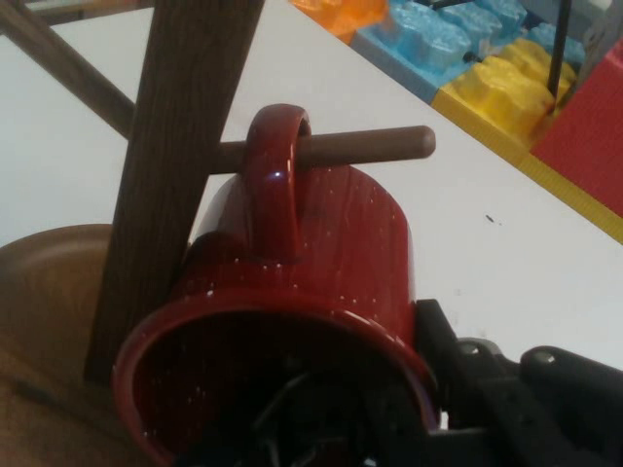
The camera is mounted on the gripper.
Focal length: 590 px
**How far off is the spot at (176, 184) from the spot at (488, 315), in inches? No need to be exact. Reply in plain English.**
The spot at (176, 184) lies at a distance from the spot at (488, 315) of about 11 inches.

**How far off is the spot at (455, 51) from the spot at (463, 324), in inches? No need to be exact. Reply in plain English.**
The spot at (455, 51) lies at a distance from the spot at (463, 324) of about 24 inches.

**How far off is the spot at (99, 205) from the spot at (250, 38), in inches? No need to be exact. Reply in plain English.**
The spot at (99, 205) lies at a distance from the spot at (250, 38) of about 9 inches.

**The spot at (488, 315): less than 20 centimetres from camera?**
No

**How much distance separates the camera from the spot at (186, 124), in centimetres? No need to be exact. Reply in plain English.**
Looking through the camera, the spot at (186, 124) is about 16 centimetres away.

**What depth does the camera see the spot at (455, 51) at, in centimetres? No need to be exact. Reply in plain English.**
The distance between the lens and the spot at (455, 51) is 88 centimetres.

